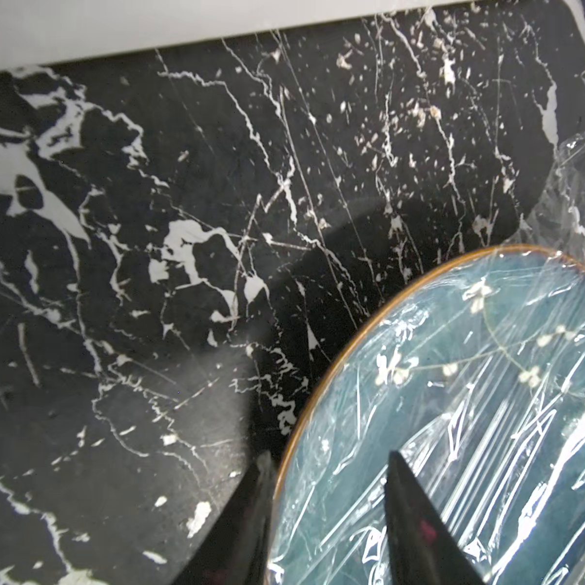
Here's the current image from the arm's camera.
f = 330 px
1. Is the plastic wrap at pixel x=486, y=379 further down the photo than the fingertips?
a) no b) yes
a
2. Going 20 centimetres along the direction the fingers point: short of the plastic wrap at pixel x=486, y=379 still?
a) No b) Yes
a
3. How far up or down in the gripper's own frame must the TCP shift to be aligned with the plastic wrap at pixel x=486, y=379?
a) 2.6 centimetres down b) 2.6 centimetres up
a
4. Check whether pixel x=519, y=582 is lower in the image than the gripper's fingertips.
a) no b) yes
b
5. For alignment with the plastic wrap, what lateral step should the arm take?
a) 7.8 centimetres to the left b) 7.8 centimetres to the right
b
